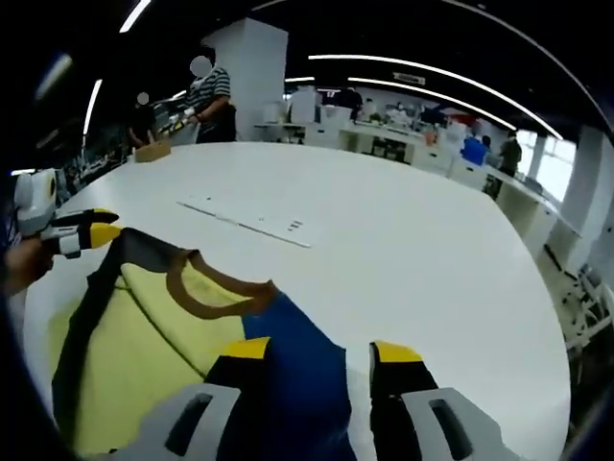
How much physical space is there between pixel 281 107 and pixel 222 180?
2128mm

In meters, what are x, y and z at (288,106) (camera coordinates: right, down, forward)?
(-0.334, -1.657, 1.974)

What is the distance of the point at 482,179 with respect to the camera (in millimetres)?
1434

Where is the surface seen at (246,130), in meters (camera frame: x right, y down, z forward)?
(-0.908, -1.498, 2.201)

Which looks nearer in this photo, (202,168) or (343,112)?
(202,168)

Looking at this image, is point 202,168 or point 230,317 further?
point 202,168

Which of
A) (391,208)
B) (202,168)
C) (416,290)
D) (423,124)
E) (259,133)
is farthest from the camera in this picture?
(423,124)

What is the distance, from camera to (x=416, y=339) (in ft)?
0.51

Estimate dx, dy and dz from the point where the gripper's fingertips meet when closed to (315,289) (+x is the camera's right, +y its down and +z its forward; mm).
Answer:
(-13, -12, 74)

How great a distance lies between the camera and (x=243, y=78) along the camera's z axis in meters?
1.79

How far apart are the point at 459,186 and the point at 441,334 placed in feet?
2.08

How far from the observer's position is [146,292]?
0.16 meters

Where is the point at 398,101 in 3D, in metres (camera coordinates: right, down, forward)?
(2.215, -3.927, 4.151)

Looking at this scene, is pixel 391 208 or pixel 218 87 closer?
pixel 391 208

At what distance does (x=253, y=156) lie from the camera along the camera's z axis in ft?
2.11

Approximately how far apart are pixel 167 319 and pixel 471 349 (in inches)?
11.54

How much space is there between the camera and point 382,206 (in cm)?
36.1

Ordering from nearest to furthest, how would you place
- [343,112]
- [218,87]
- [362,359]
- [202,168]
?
[362,359] → [202,168] → [218,87] → [343,112]

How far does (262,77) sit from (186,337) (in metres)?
3.13

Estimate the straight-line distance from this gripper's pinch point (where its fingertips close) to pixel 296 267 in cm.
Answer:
10.8

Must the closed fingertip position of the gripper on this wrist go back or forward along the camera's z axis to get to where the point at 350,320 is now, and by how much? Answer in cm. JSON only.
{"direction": "forward", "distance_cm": 4.7}

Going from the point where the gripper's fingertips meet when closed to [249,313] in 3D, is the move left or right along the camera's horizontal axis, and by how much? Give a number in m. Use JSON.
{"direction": "left", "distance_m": 0.069}

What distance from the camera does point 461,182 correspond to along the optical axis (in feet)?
5.10

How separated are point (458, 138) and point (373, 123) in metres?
3.29

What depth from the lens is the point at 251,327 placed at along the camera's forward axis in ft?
0.48

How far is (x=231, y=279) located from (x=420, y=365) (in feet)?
0.60

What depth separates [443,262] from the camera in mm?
245
